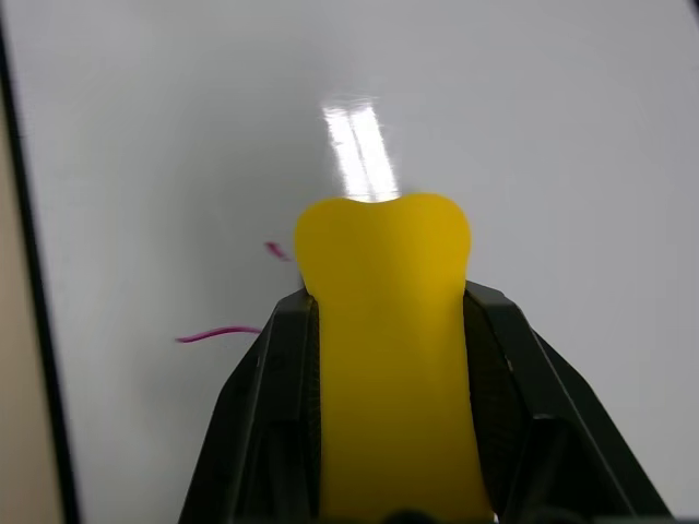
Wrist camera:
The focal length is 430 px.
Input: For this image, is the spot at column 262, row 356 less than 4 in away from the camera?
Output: Yes
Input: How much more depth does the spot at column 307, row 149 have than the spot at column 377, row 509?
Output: Around 2.0 in
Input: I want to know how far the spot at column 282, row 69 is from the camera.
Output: Around 5.0 in
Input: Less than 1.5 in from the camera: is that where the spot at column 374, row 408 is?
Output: No
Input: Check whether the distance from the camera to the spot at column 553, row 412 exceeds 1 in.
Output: Yes
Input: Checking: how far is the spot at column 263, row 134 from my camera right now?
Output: Around 4.8 in
